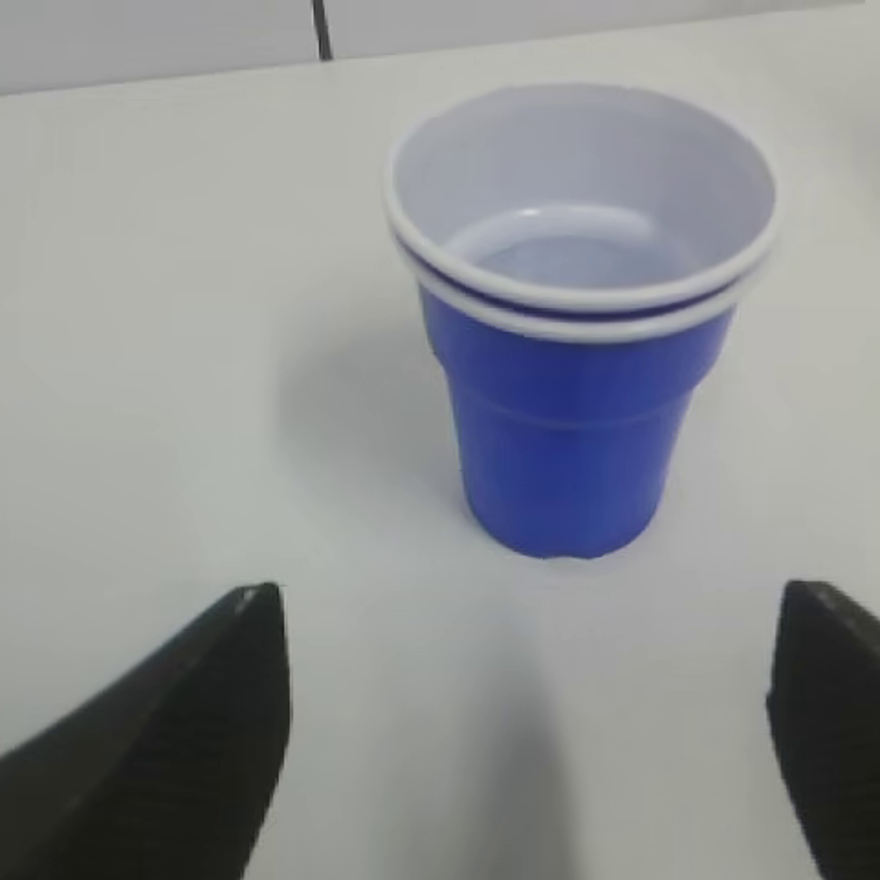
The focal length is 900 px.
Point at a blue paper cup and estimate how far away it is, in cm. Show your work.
Pixel: (580, 228)
Edge pixels: (550, 86), (662, 489)
Size in the image = sqrt((662 - 550)^2 + (489 - 86)^2) = 418 px
True size ≈ 9.1 cm
Distance from the camera = focal length * true size / size in the image = 900 * 9.1 / 418 = 19.6 cm
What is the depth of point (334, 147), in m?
0.337
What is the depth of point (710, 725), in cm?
18.3
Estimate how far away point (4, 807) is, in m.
0.068
